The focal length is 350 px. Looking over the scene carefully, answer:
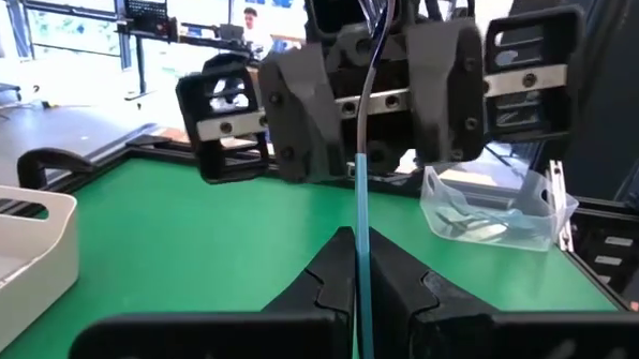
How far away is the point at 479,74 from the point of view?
0.145 m

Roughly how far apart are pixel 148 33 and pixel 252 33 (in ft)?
3.461

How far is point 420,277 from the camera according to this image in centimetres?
7.1

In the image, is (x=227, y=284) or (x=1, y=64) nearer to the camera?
(x=227, y=284)

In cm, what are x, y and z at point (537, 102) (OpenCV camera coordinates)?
(11.0, -3.9, 17.3)

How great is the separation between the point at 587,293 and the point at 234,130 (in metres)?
0.485

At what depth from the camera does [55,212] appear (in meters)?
0.331

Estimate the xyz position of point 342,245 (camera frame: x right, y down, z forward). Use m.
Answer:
(0.006, 0.017, 0.090)

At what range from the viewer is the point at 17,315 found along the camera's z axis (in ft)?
0.881

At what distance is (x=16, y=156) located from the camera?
236.0cm

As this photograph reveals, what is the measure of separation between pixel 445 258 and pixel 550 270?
147mm

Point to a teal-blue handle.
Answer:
(360,195)

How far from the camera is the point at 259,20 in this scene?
11.614 feet

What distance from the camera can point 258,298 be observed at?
350 mm

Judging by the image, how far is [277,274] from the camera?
1.273ft

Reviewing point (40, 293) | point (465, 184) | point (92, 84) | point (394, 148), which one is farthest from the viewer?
point (92, 84)

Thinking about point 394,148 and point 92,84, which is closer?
point 394,148

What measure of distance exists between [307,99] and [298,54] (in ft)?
0.069
